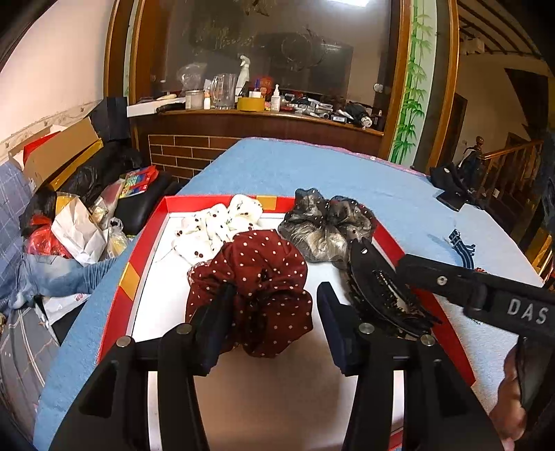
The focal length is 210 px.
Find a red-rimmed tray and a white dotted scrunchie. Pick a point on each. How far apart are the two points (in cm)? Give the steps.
Red-rimmed tray: pixel (146, 249), depth ≈ 17.7 cm
White dotted scrunchie: pixel (215, 225), depth ≈ 19.3 cm
Offset across the image ≈ 7.1 cm
Depth offset = 19.3 - 17.7 = 1.6 cm
Straight-line distance = sqrt(offset across the image^2 + depth offset^2) = sqrt(7.1^2 + 1.6^2) = 7.3 cm
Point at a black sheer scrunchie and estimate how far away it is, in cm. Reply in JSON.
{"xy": [323, 222], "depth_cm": 20.8}
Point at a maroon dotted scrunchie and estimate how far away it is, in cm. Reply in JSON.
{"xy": [256, 278], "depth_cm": 11.2}
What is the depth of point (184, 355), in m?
0.061
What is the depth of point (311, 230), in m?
0.202
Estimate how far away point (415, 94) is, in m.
0.678
